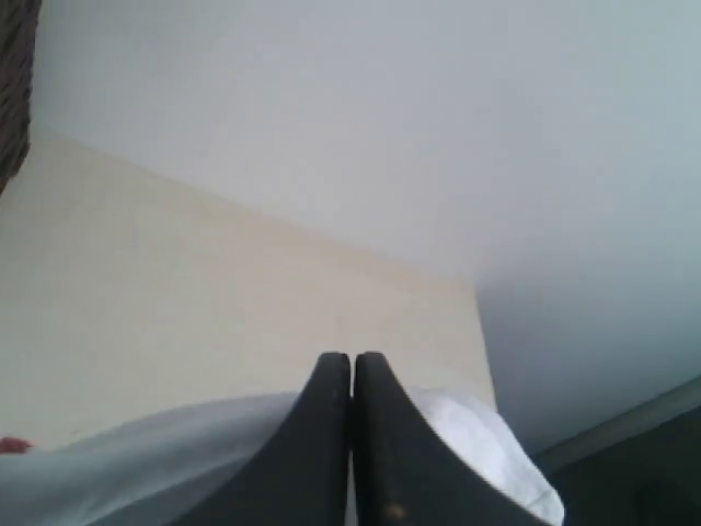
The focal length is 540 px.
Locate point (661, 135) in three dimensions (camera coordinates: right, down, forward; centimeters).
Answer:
(35.3, -12.0, 61.5)

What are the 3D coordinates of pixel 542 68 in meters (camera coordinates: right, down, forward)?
(0.197, -0.176, 0.553)

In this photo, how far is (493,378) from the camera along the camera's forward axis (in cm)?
100.5

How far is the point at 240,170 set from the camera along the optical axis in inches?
25.39

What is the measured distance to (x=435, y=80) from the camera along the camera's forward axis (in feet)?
1.843

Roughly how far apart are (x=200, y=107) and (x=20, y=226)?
0.213 m

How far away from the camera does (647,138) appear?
0.618m

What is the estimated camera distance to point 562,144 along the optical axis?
24.53 inches

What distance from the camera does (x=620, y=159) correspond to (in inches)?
25.19

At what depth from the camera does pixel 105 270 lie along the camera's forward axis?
0.547m

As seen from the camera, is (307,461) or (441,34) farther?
(441,34)

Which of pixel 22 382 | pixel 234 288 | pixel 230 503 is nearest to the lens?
pixel 230 503

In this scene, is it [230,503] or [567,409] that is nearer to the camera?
[230,503]

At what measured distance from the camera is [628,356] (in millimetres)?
957

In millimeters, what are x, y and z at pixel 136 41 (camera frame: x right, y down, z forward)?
(-206, -195, 530)

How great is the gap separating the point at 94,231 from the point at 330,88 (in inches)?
11.32

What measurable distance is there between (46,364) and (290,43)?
368 mm

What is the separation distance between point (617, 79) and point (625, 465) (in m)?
0.900

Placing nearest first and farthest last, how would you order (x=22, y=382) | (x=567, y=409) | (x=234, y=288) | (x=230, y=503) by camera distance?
(x=230, y=503) → (x=22, y=382) → (x=234, y=288) → (x=567, y=409)

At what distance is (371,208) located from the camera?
0.692m

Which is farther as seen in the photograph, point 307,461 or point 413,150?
point 413,150

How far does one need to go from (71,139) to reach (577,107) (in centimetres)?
55.9

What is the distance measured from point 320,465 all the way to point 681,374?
1137 mm
